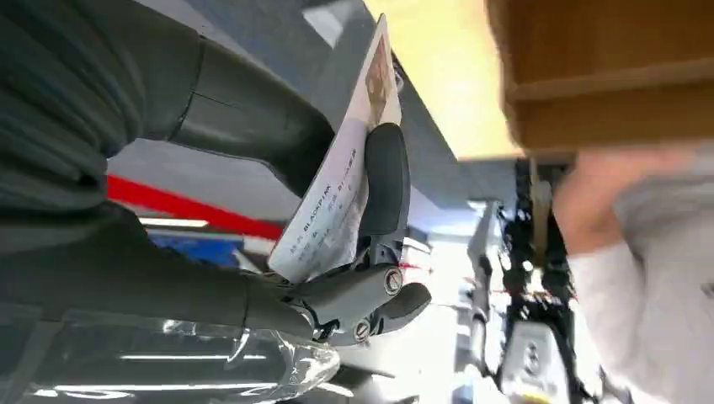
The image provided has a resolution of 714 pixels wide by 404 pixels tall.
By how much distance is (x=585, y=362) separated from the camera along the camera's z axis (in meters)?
1.70

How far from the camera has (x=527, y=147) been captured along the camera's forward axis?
0.567 feet

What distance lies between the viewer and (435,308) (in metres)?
5.67

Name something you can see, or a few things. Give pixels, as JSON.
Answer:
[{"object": "white printed card", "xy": [333, 202]}]
